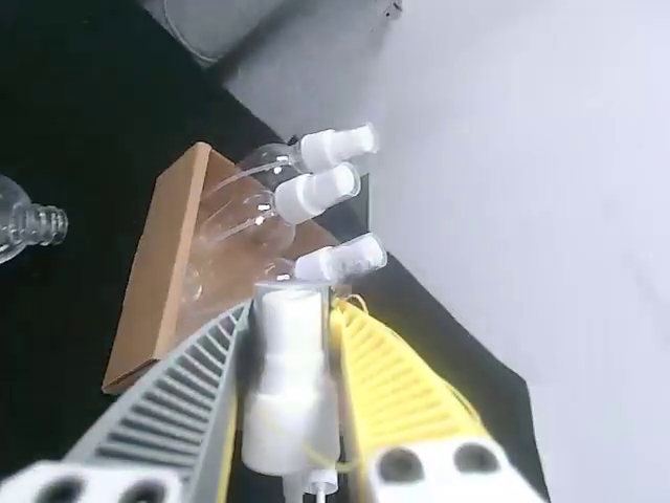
[request] Estimate the distance from the camera to the surface at 649,35. No need to be exact. Don't use digits.
[reply] eighty-nine centimetres
[request] Of the surface at 402,115 and the surface at 83,154, which lies nearer to the camera?
[reply] the surface at 83,154
[request] Which one is closer to the lens, the surface at 446,19 or the surface at 574,72, in this image?
[reply] the surface at 574,72
[request] How far off is the surface at 535,243 from whoever took this picture? No need to be exact. Don't use digits.
[reply] ninety-five centimetres
[request] Estimate how far the surface at 574,72 lies from the surface at 446,19 in the physical scene. No need to be exact. Don't use digits.
[reply] forty-three centimetres
[request] Could you estimate how far the surface at 481,202 is from the camera? No need to be exact. Don't use digits.
[reply] one hundred seven centimetres
[request] How far apart are the surface at 649,35 and the surface at 535,243 in real space, point to point? No need to be exact. Don't use digits.
[reply] forty-four centimetres
